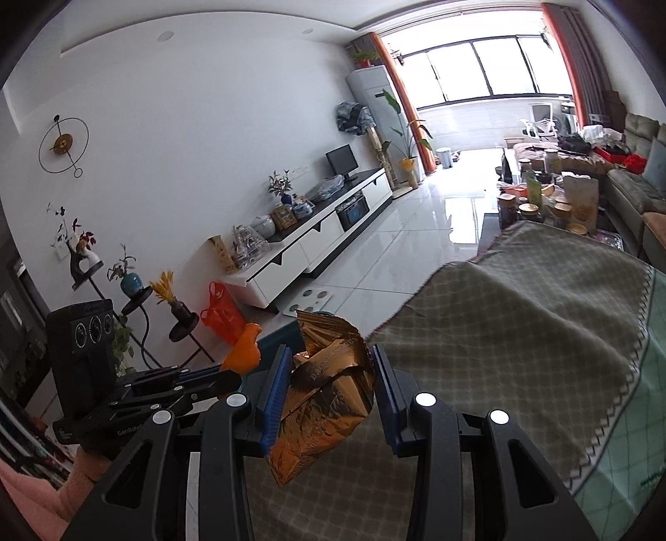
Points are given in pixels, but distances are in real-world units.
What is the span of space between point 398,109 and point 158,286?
3110mm

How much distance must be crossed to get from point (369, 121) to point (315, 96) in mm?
687

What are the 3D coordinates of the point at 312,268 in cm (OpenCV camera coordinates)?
(-12.4, -13.8, 192.7)

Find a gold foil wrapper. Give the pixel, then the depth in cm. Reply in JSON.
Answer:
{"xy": [328, 399], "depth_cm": 10.4}

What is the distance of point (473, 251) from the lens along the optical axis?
4.861ft

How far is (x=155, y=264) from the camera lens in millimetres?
1384

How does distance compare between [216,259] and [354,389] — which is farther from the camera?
[216,259]

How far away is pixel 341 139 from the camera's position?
258.3cm

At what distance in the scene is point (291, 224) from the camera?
75.62 inches

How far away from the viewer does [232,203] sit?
1.761 m

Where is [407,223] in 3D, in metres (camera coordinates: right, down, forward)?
(0.699, -0.572, 2.177)

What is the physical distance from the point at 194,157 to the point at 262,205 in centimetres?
69.6

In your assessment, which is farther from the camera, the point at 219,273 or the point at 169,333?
the point at 219,273

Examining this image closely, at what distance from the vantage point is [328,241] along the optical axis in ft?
6.645

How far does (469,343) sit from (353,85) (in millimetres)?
3572

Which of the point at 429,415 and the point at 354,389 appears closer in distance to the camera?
the point at 429,415

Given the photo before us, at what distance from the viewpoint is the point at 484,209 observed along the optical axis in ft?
6.172

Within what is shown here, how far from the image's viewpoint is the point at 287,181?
201.9cm
